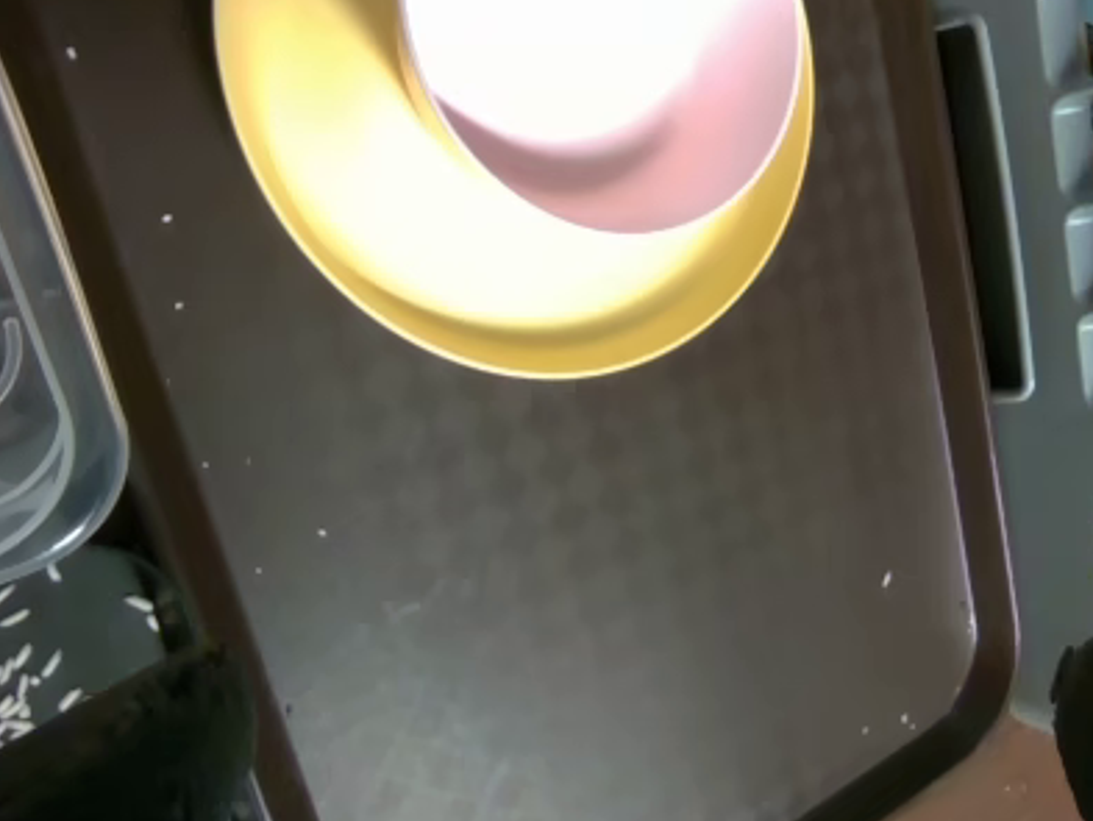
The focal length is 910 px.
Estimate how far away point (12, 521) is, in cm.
14.0
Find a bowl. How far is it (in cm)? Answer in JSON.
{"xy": [602, 20], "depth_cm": 28.7}
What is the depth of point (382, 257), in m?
0.26
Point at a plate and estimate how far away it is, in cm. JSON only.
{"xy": [535, 296], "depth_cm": 28.3}
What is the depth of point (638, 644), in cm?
31.5
